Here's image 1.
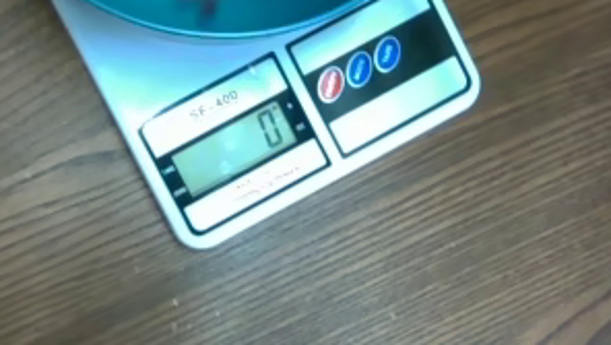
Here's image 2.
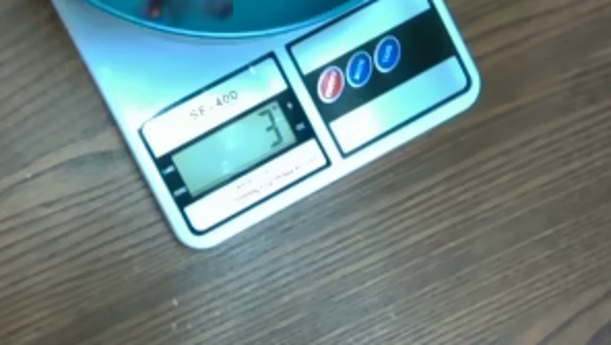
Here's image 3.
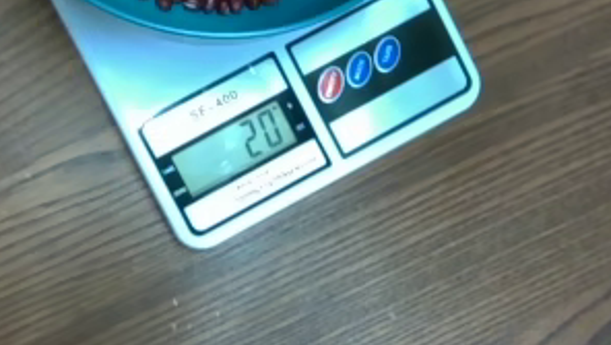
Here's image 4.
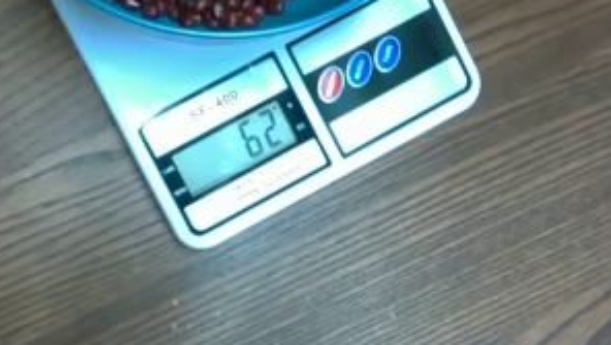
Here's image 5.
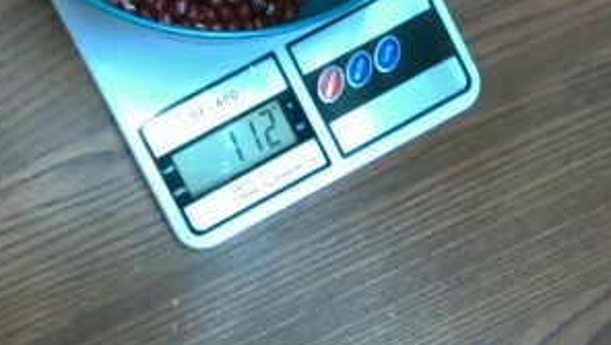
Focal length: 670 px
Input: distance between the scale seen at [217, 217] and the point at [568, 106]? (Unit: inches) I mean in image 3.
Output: 6.9
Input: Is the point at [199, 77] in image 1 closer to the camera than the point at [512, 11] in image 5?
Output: yes
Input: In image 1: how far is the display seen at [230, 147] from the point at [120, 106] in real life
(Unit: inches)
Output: 2.0
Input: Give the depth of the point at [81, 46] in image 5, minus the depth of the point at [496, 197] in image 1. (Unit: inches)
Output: -2.1
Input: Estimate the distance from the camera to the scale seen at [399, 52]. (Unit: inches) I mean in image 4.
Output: 12.1
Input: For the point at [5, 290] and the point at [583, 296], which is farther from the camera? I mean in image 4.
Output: point at [583, 296]
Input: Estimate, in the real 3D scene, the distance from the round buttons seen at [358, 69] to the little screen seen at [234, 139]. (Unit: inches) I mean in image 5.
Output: 2.5
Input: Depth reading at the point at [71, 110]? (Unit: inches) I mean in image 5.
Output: 11.6
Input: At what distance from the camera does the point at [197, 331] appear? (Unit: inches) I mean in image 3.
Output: 11.7
